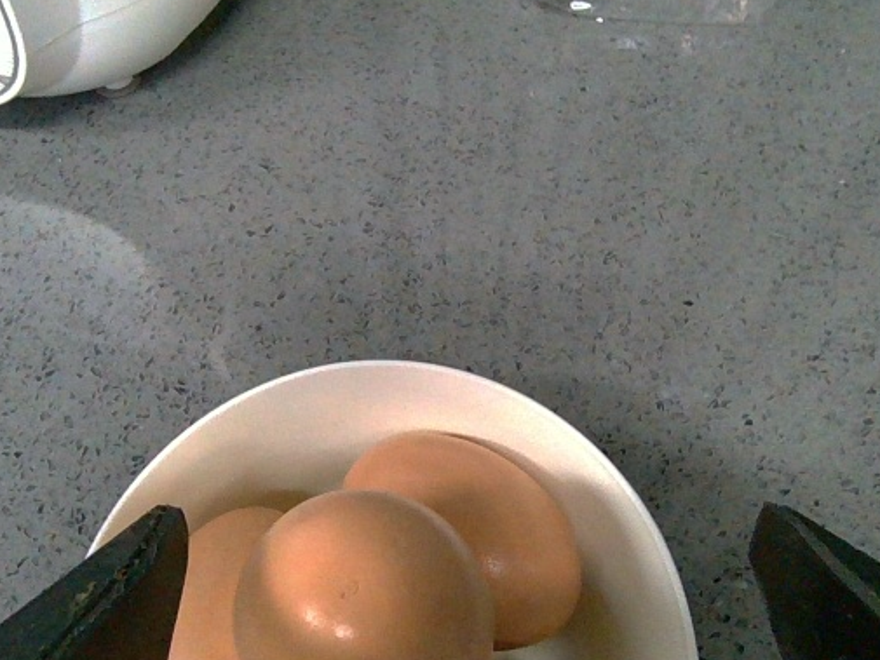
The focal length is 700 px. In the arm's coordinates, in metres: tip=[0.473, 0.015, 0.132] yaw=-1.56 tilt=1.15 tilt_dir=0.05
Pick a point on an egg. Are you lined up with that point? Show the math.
Egg: pixel (363, 606)
Going straight down, the gripper lands at: (457, 534)
Error right in the picture ≈ -0.013 m
Error up in the picture ≈ -0.012 m
Picture right, in the arm's axes = (cos(yaw), sin(yaw)) = (cos(-1.56), sin(-1.56)) = (0.011, -1.000)
Picture up, in the arm's axes = (-sin(yaw), cos(yaw)) = (1.000, 0.011)
Move = error right · picture right + error up · picture up = -0.013 · (0.011, -1.000) + (-0.012) · (1.000, 0.011) = (-0.012, 0.013) m
New position = tip + move = (0.473, 0.015) + (-0.012, 0.013) = (0.461, 0.028) m
Length of the move = √((-0.012)² + 0.013²) = 0.018 m
Lined up (within 0.02 m)? 0.018 < 0.02, so yes
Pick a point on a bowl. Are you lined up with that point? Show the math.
Bowl: pixel (305, 432)
Going straight down, the gripper lands at: (457, 534)
Error right in the picture ≈ -0.033 m
Error up in the picture ≈ 0.039 m
Picture right, in the arm's axes = (cos(yaw), sin(yaw)) = (cos(-1.56), sin(-1.56)) = (0.011, -1.000)
Picture up, in the arm's axes = (-sin(yaw), cos(yaw)) = (1.000, 0.011)
Move = error right · picture right + error up · picture up = -0.033 · (0.011, -1.000) + 0.039 · (1.000, 0.011) = (0.039, 0.033) m
New position = tip + move = (0.473, 0.015) + (0.039, 0.033) = (0.512, 0.048) m
Length of the move = √(0.039² + 0.033²) = 0.051 m
Lined up (within 0.02 m)? 0.051 ≥ 0.02, so no
